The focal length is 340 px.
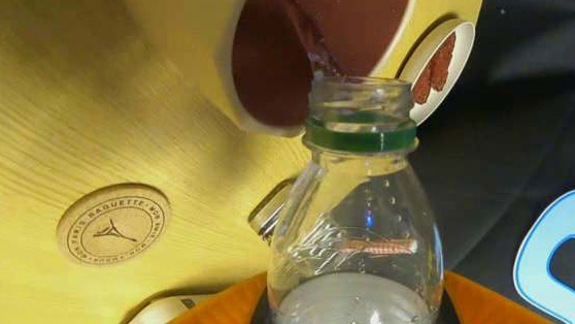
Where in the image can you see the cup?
(267, 5)

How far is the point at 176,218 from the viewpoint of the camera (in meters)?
0.315

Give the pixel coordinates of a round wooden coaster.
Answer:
(113,223)

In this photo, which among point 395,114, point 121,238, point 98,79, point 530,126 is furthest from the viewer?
point 530,126

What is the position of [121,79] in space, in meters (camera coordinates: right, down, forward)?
(-0.100, -0.051, 0.177)

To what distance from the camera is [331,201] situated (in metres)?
0.095

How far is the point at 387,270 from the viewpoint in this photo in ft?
0.292

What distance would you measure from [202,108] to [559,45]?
82.6 centimetres

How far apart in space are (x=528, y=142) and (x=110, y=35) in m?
0.693

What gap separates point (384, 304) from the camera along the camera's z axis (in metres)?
0.089

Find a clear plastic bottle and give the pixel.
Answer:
(354,241)

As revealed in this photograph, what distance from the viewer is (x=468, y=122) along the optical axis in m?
0.606

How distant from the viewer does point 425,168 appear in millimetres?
600

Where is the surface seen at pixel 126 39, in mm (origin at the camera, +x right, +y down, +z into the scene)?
(-93, -72, 160)

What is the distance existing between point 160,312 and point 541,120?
75.6 centimetres

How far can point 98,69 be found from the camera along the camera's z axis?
16.1 centimetres

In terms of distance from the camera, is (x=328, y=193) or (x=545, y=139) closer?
(x=328, y=193)

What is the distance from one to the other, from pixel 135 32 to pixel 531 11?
873 millimetres

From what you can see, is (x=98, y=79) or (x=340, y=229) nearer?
(x=340, y=229)

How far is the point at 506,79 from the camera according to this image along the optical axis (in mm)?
614
